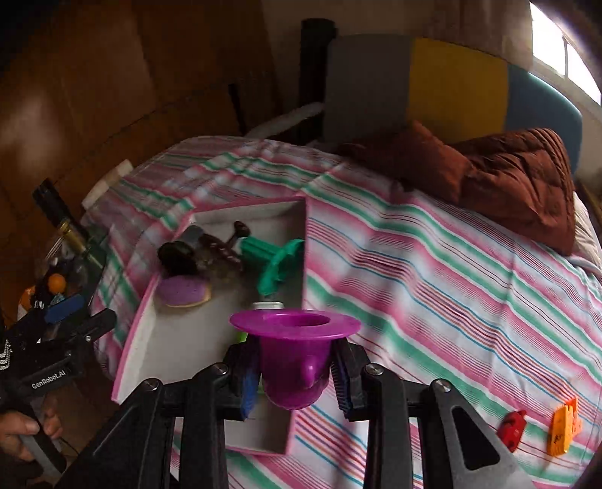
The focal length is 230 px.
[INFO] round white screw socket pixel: round white screw socket not found
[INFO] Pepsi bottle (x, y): Pepsi bottle not visible
[INFO] lens-to-point [356, 364] distance: 79 mm
[INFO] pink tray (x, y): [181, 345]
